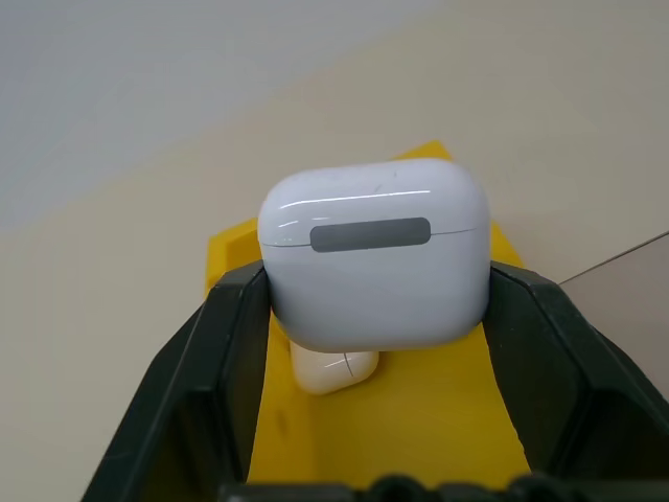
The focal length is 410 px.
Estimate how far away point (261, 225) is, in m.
0.088
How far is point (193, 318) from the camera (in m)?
0.071
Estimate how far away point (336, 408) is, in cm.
17.8
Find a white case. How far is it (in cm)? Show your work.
Location: (374, 255)
Opposite edges: (270, 283), (489, 239)
Span in pixels = sqrt((489 - 270)^2 + (283 - 239)^2) = 223 px
Actual span ≈ 4.7 cm
Depth = focal length * actual span / span in pixels = 410 * 4.7 / 223 = 8.6 cm
